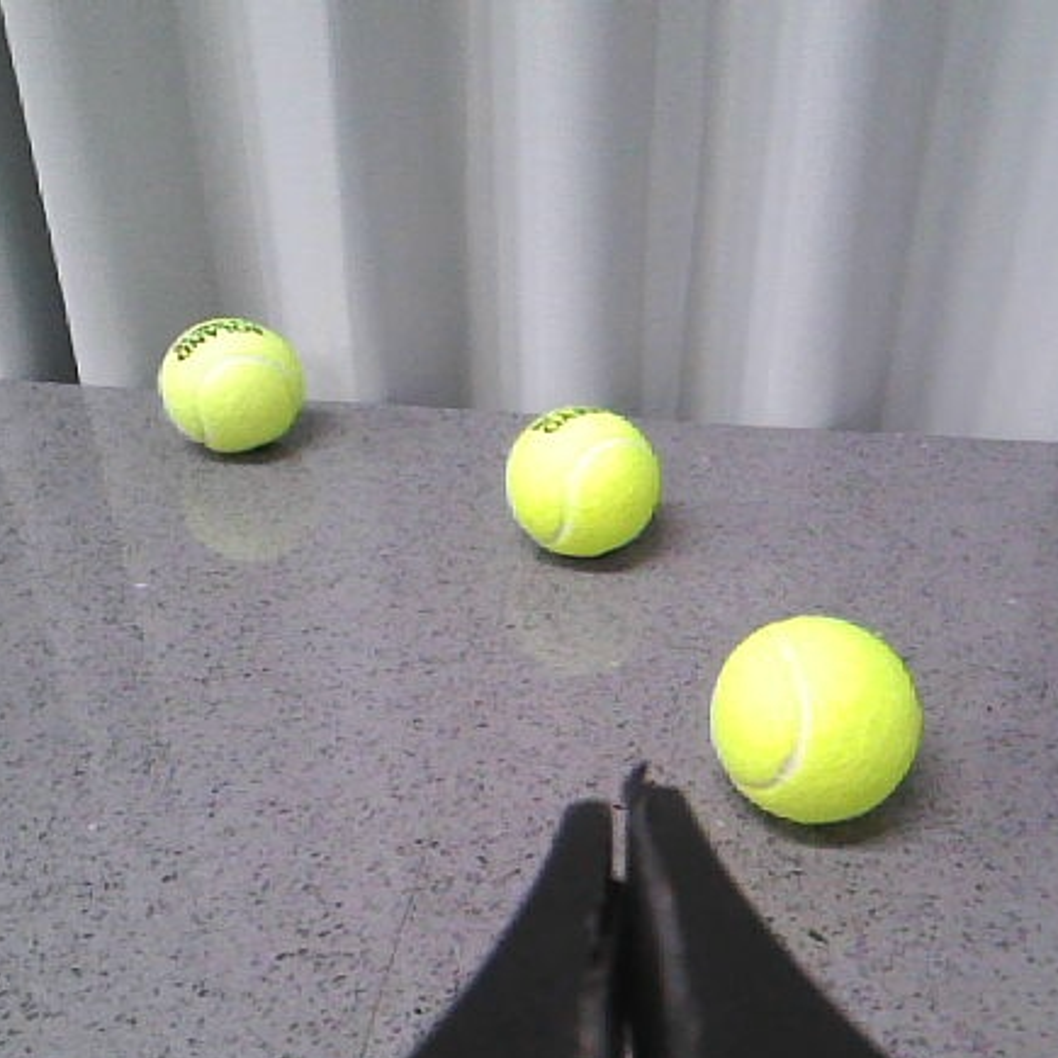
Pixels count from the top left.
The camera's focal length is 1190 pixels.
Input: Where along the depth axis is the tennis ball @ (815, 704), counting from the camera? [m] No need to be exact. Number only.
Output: 0.37
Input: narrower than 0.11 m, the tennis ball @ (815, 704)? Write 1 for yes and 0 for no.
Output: 1
